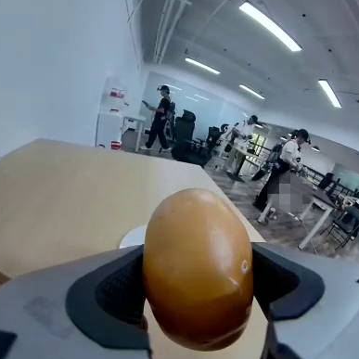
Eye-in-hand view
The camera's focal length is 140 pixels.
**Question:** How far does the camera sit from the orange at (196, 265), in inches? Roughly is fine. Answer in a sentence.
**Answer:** Looking through the camera, the orange at (196, 265) is about 3 in away.

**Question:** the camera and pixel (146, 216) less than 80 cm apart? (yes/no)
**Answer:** Yes

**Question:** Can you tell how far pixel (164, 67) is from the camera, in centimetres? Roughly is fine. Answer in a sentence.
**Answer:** Measured from the camera, pixel (164, 67) is 379 cm away.

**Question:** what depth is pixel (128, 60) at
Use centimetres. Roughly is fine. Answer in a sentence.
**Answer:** Along the camera's viewing axis, pixel (128, 60) is 194 cm out.

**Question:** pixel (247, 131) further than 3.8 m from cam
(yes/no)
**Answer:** No

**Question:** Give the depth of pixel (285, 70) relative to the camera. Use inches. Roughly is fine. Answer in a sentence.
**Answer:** Pixel (285, 70) sits 106 in from the camera.

